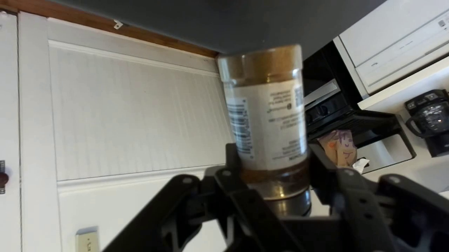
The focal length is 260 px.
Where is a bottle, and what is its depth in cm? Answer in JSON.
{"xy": [267, 118], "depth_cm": 13.0}
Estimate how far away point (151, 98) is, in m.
1.547
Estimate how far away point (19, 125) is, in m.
1.072
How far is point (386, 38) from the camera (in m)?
1.144
